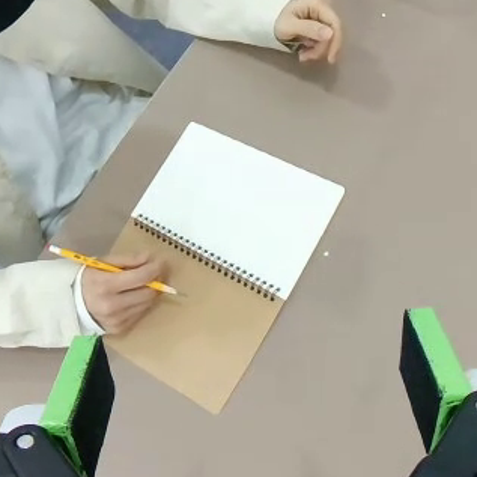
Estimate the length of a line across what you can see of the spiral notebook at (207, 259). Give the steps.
True size ≈ 28.1 cm
Edge pixels: (146, 370), (267, 153)
Size in pixels = sqrt((267 - 146)^2 + (370 - 153)^2) = 248 px
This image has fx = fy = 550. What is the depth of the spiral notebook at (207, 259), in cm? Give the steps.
Distance from the camera = focal length * true size / size in pixels = 550 * 28.1 / 248 = 62.3 cm
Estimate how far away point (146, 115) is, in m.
0.69
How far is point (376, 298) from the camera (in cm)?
53.9
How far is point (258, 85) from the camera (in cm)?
67.2
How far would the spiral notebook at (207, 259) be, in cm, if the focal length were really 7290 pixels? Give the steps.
Distance from the camera = focal length * true size / size in pixels = 7290 * 28.1 / 248 = 826.0 cm
